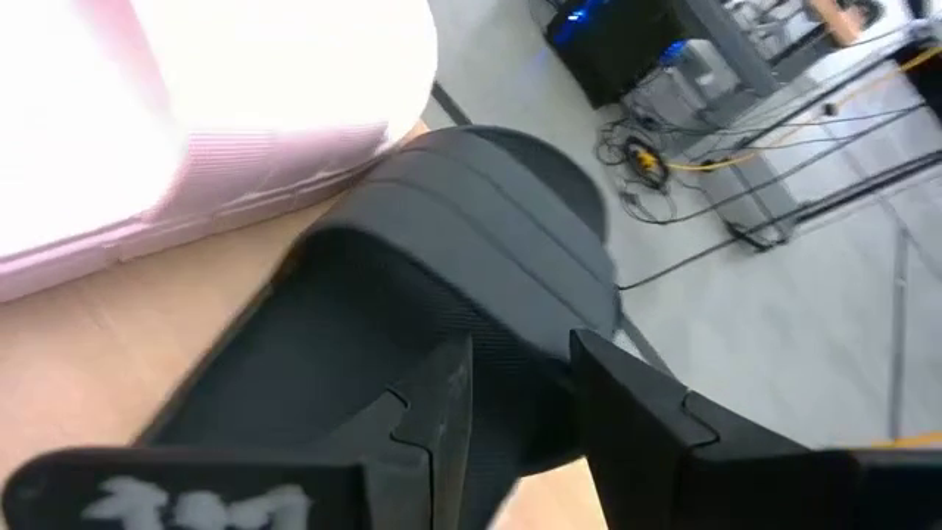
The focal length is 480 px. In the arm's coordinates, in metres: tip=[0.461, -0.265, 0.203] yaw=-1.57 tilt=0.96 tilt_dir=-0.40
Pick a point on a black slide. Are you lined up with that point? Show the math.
Black slide: at (440, 280)
Spot straight below the gripper: (505, 355)
Error right in the picture ≈ -0.018 m
Error up in the picture ≈ 0.015 m
Picture right, in the arm's axes = (cos(yaw), sin(yaw)) = (cos(-1.57), sin(-1.57)) = (0.001, -1.000)
Picture up, in the arm's axes = (-sin(yaw), cos(yaw)) = (1.000, 0.001)
Move = error right × picture right + error up × picture up = -0.018 × (0.001, -1.000) + 0.015 × (1.000, 0.001) = (0.015, 0.018) m
New position = tip + move = (0.461, -0.265) + (0.015, 0.018) = (0.476, -0.247) m
Length of the move = √(0.015² + 0.018²) = 0.023 m
Lined up (within 0.02 m)? 0.023 ≥ 0.02, so no
